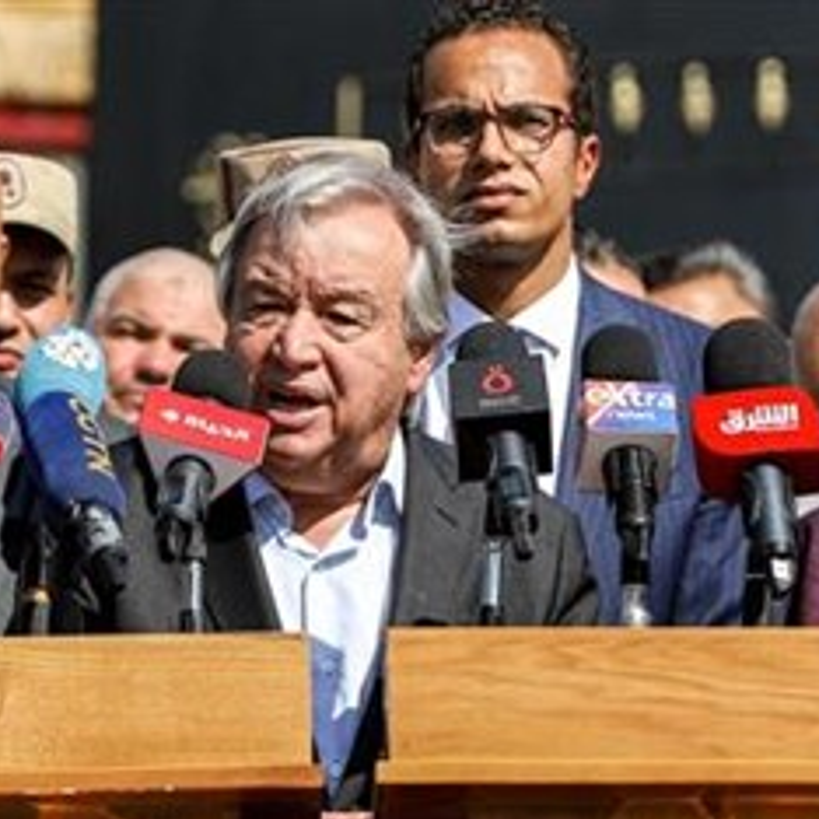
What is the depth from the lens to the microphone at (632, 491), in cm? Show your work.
Edges: (632, 325), (621, 624)
Real span across the line of sight: about 33.0 cm
Span in pixels = sqrt((632 - 621)^2 + (624 - 325)^2) = 299 px
Focal length: about 10620 px
Depth = focal length * real span / span in pixels = 10620 * 33.0 / 299 = 1172.1 cm
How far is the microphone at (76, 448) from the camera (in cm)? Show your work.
Edges: (60, 326), (100, 605)
Real span across the line of sight: about 30.3 cm
Span in pixels = sqrt((100 - 60)^2 + (605 - 326)^2) = 282 px
Depth = focal length * real span / span in pixels = 10620 * 30.3 / 282 = 1141.1 cm
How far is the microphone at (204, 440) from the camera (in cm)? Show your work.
Edges: (225, 349), (171, 557)
Real span across the line of sight: about 24.0 cm
Span in pixels = sqrt((225 - 171)^2 + (557 - 349)^2) = 215 px
Depth = focal length * real span / span in pixels = 10620 * 24.0 / 215 = 1185.5 cm
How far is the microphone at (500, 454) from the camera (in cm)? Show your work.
Edges: (494, 321), (515, 558)
Real span across the line of sight: about 26.7 cm
Span in pixels = sqrt((515 - 494)^2 + (558 - 321)^2) = 238 px
Depth = focal length * real span / span in pixels = 10620 * 26.7 / 238 = 1191.4 cm
